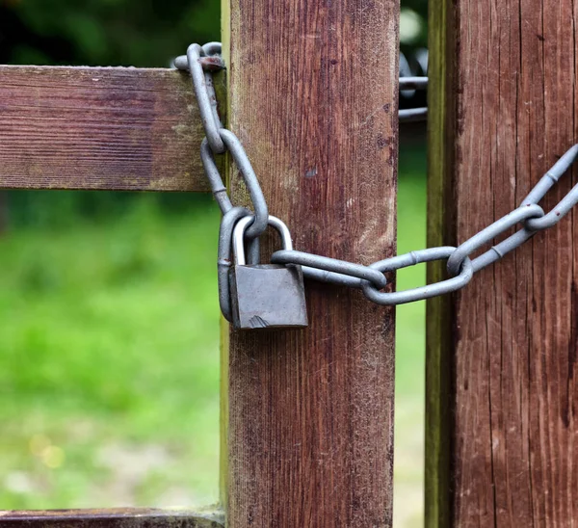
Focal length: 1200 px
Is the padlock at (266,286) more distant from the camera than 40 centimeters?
yes
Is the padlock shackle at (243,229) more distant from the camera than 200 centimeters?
no
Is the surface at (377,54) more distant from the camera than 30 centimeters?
yes
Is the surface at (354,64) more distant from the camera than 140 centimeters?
no
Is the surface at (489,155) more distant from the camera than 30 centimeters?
yes
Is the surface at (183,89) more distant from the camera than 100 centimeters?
no
